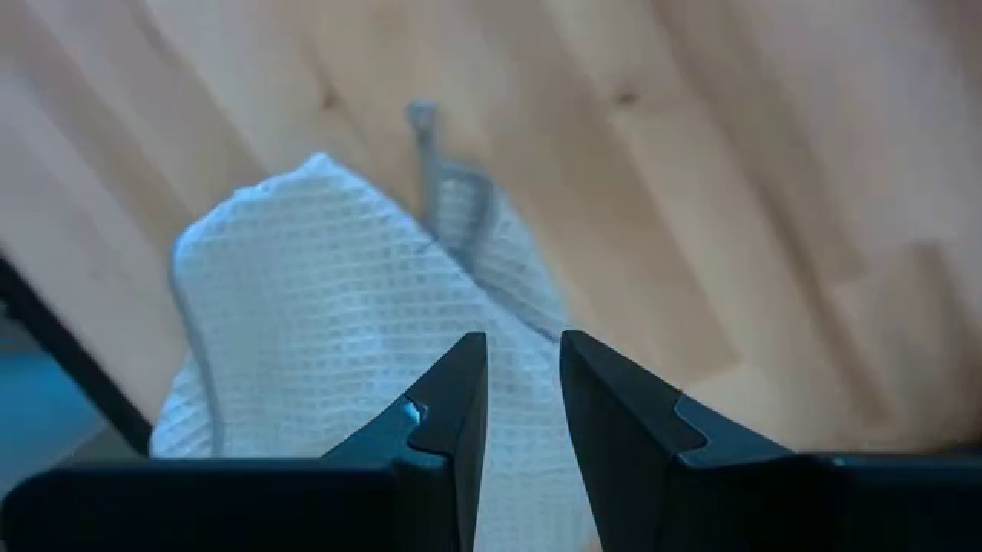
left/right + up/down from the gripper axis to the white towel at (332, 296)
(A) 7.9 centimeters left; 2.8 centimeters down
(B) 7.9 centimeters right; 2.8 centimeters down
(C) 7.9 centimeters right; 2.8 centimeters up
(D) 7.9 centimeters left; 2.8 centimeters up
(A) 7.9 centimeters left; 2.8 centimeters down
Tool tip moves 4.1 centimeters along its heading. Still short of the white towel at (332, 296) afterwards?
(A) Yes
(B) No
(A) Yes
